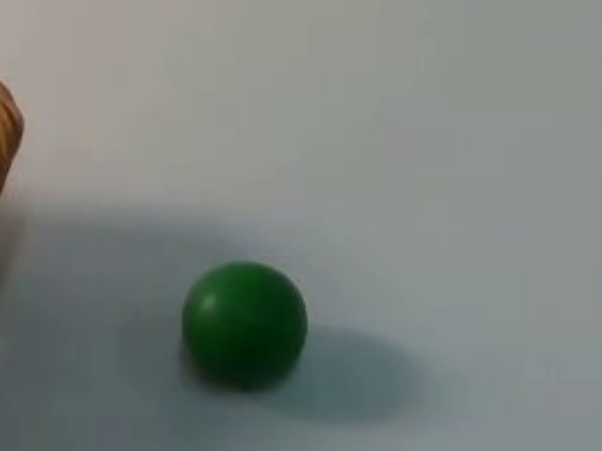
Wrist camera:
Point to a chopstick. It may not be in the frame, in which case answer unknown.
unknown
